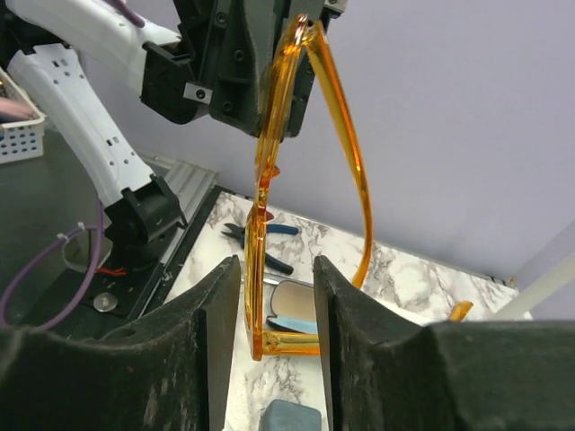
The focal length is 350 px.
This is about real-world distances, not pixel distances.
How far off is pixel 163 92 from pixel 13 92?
498 mm

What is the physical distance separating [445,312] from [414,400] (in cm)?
71.9

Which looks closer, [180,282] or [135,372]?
[135,372]

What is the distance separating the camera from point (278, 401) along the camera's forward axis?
0.424 metres

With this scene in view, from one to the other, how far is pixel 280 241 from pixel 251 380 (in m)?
0.280

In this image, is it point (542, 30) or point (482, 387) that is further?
point (542, 30)

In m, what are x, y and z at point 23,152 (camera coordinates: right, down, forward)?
(-0.476, -0.118, 0.621)

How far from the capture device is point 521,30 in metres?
0.544

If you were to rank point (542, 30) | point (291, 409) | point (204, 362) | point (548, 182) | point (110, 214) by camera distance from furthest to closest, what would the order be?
point (548, 182) > point (542, 30) > point (110, 214) > point (291, 409) > point (204, 362)

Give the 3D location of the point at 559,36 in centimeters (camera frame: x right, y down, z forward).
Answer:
(41.8, -28.3, 54.2)

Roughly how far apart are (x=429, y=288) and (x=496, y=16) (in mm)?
488

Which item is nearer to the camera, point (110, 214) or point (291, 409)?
point (291, 409)

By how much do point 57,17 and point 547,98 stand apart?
2.360ft

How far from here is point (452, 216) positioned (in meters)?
0.767

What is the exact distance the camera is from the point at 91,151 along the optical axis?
16.79 inches

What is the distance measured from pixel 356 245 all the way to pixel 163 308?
676mm

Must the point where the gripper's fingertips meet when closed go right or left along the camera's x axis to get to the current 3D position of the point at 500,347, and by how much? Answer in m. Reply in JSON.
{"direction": "right", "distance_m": 0.025}

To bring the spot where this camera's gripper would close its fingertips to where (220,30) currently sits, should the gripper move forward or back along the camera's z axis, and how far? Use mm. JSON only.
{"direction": "forward", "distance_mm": 65}

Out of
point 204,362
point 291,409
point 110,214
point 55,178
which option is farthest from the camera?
point 55,178

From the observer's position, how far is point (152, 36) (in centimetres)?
32.8

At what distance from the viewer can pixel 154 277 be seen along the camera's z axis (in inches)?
21.01

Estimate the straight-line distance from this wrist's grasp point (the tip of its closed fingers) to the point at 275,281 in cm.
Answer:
46.1

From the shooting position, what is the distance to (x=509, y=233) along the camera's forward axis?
77.6 cm

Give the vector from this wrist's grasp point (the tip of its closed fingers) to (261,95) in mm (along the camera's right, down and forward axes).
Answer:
(-7, -76, 14)

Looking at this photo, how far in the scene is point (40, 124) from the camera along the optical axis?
0.611 metres

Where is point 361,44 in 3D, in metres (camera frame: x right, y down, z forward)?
(0.119, -0.290, 0.585)

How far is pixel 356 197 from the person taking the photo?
770 millimetres
